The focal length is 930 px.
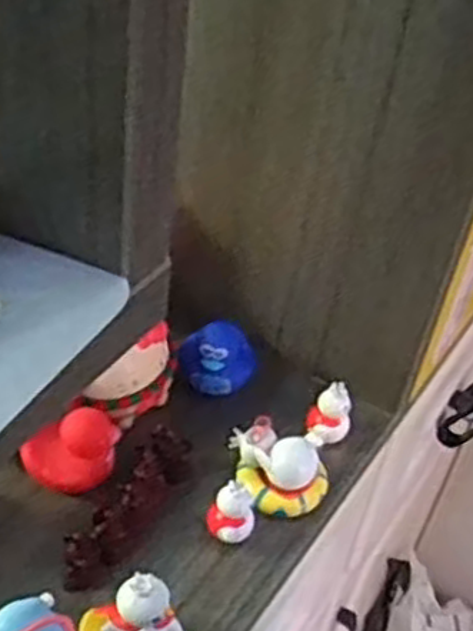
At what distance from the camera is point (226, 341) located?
0.545 m

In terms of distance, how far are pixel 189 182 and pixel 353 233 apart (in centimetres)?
10.5

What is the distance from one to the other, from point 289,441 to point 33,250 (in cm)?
32.9

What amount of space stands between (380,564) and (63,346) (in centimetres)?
81.8

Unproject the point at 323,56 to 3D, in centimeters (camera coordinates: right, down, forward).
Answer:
(4.0, -12.2, 46.8)

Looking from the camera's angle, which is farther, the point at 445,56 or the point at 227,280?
the point at 227,280

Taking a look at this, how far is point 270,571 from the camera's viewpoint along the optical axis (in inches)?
18.66

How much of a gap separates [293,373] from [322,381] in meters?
0.020

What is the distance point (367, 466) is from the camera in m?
0.565

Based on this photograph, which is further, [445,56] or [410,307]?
[410,307]

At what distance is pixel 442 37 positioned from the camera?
433 mm

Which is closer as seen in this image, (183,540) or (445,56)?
(445,56)

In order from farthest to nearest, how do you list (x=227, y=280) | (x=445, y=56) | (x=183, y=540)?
(x=227, y=280) → (x=183, y=540) → (x=445, y=56)

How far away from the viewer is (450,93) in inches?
17.52

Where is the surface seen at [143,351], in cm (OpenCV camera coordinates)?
(-5.2, 2.1, 51.5)

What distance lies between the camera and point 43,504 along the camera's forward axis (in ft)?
1.619

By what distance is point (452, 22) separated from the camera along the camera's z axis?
0.427 m

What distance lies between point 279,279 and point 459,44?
171 mm

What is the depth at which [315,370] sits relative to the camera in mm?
573

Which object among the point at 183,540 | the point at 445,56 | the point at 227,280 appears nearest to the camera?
the point at 445,56

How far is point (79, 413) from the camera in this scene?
19.34 inches

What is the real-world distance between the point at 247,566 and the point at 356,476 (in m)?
0.106

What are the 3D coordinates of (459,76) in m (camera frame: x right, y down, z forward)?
(0.097, -0.104, 0.438)
